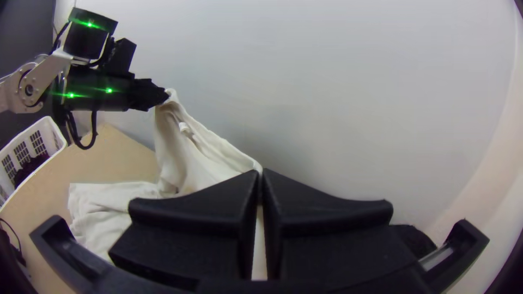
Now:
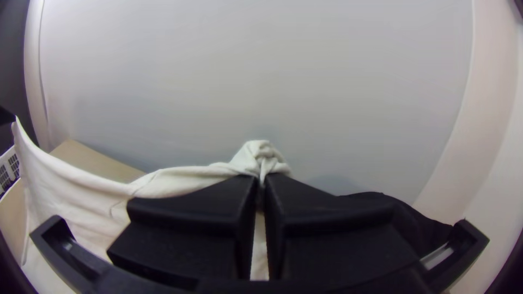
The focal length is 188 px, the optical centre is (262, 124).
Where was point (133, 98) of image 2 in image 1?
[195, 105]
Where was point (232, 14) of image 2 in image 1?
[322, 48]
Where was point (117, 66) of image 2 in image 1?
[179, 68]
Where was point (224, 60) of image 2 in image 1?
[306, 91]
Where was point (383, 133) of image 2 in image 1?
[418, 173]
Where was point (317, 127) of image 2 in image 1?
[370, 163]
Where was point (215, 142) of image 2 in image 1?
[277, 162]
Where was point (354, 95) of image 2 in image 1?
[406, 141]
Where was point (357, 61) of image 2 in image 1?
[416, 113]
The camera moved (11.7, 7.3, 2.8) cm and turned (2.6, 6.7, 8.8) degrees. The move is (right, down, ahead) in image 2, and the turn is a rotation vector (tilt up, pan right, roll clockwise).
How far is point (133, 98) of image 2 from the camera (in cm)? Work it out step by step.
In image 1: (195, 105)
Lens distortion: too large to triangulate
Depth ≈ 41.9 cm
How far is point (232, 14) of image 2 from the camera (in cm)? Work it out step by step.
In image 1: (322, 48)
Lens distortion: too large to triangulate
Depth ≈ 33.2 cm
